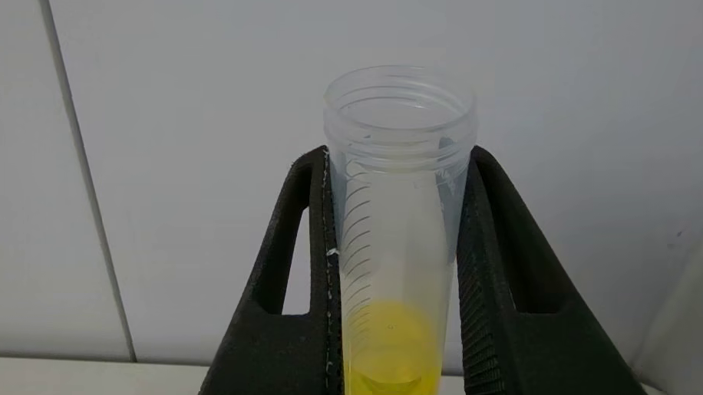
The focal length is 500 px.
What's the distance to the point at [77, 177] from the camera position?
About 30 centimetres
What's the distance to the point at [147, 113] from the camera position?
About 28 centimetres
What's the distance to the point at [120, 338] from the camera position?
About 38 centimetres
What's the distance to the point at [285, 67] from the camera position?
About 26 centimetres
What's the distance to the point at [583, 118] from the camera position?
About 28 centimetres
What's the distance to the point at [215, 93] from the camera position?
About 27 centimetres
